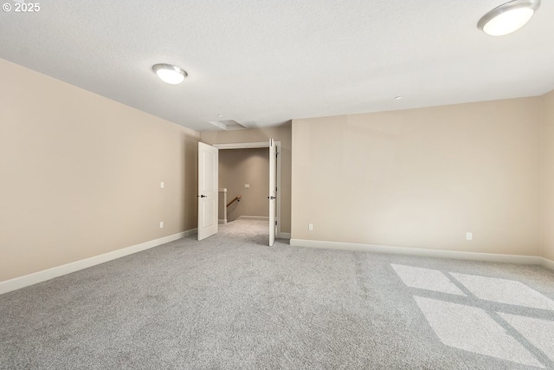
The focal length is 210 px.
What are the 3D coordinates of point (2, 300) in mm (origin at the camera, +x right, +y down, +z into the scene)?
(-2727, 1142, 2061)

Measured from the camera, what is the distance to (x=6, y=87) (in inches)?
88.0

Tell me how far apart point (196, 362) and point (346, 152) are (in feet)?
11.8

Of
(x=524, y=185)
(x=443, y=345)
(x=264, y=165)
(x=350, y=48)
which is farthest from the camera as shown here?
(x=264, y=165)

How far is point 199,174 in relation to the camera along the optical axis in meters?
4.49

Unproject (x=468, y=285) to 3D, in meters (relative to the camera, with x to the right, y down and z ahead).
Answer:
(2.27, 1.19, 2.46)

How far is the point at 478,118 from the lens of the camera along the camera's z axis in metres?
3.29

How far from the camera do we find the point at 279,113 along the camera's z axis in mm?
3854

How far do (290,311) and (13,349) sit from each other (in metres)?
2.02

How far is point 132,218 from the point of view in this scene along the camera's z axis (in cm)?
364

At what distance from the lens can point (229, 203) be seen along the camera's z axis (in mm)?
7336

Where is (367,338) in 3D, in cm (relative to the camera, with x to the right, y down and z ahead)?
(69, 117, 159)

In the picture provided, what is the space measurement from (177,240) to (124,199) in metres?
1.43

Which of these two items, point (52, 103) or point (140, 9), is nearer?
point (140, 9)

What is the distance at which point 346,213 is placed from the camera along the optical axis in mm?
3902

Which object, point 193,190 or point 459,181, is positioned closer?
point 459,181

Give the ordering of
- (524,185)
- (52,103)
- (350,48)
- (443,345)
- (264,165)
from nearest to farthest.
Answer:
(443,345), (350,48), (52,103), (524,185), (264,165)

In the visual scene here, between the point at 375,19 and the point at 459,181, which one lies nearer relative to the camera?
the point at 375,19

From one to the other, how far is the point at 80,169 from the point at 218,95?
217 cm

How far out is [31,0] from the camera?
1.48 metres

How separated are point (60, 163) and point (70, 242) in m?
1.05

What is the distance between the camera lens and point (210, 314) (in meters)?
1.87

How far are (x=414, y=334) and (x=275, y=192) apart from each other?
3.40 metres
